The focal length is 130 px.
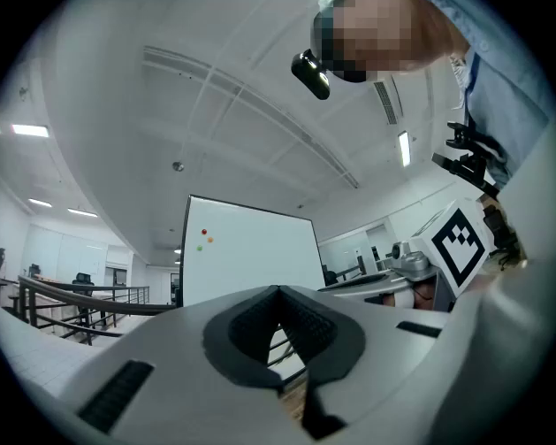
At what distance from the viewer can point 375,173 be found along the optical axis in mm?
3551

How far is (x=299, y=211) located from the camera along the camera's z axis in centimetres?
492.5

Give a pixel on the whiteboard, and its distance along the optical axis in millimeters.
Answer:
(250, 253), 882 millimeters

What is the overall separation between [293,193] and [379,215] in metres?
2.75

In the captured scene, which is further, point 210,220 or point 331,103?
point 331,103

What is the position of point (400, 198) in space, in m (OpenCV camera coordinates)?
(3.547, -0.690, 3.015)

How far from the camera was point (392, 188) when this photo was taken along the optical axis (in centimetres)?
318.2

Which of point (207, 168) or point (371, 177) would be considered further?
point (371, 177)

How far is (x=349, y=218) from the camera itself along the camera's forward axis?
399.5 cm

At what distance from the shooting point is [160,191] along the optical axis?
269.2cm

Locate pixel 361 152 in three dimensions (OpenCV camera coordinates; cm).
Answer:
(202.8, -171.0, 273.0)

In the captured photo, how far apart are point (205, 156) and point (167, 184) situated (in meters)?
1.29

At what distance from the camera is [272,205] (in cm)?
430.1

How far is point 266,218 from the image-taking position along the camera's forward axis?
1093 mm

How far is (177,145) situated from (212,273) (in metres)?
2.65

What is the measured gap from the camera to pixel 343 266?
13.563 feet

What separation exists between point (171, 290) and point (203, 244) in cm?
533.9

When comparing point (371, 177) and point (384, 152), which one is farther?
point (371, 177)
